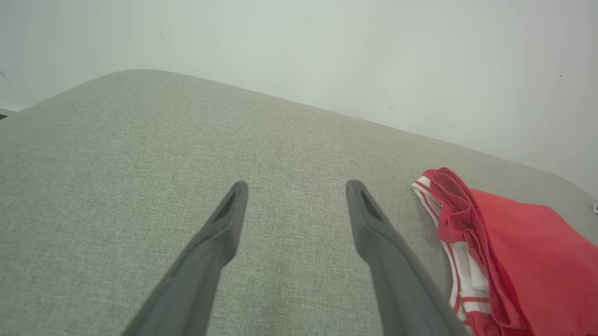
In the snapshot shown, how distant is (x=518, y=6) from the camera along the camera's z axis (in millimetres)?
531

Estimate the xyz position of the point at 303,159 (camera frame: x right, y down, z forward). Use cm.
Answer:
(0.5, -1.0, 28.7)

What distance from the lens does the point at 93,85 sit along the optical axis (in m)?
0.351

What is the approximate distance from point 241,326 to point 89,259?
0.113m

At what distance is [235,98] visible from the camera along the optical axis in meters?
0.400

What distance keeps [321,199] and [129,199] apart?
169 mm

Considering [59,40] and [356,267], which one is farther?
[59,40]

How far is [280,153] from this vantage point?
28.6 cm

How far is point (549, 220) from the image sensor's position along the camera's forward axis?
256 mm

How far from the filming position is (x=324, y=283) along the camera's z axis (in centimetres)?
18.2

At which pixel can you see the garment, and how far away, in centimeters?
(516, 251), 21.0 centimeters

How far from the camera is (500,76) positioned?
612mm

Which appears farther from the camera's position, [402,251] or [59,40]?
[59,40]

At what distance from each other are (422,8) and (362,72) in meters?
0.176

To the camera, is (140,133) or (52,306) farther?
(140,133)

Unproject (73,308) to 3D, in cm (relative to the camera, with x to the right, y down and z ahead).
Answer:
(-13.6, 8.5, 13.3)

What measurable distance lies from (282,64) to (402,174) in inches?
16.58

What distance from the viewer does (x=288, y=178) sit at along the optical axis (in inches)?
10.04
